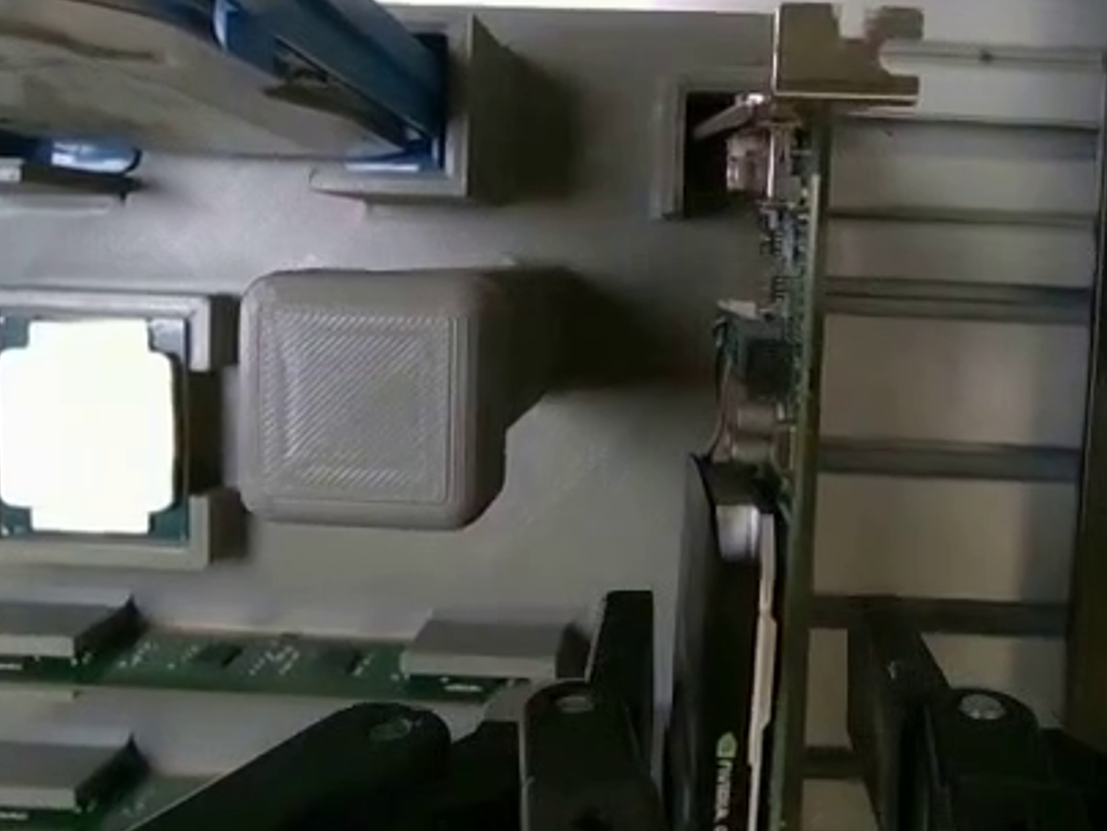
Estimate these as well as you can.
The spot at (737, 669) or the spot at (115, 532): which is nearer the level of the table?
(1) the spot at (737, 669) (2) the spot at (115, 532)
(2) the spot at (115, 532)
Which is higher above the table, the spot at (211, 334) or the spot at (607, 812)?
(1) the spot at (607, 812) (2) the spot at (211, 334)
(1) the spot at (607, 812)
